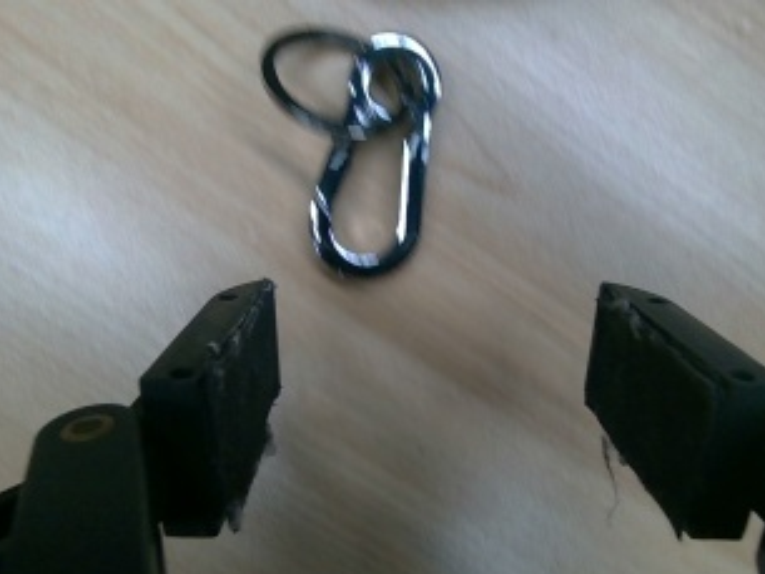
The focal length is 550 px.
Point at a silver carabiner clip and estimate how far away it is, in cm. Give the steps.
Pixel: (392, 51)
Endpoints: (352, 38), (352, 274)
Size in the image = 274 - 38 = 236 px
True size ≈ 4.9 cm
Distance from the camera = focal length * true size / size in the image = 550 * 4.9 / 236 = 11.4 cm
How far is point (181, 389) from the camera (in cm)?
6.4
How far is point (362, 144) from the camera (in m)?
0.116
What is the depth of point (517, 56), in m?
0.116
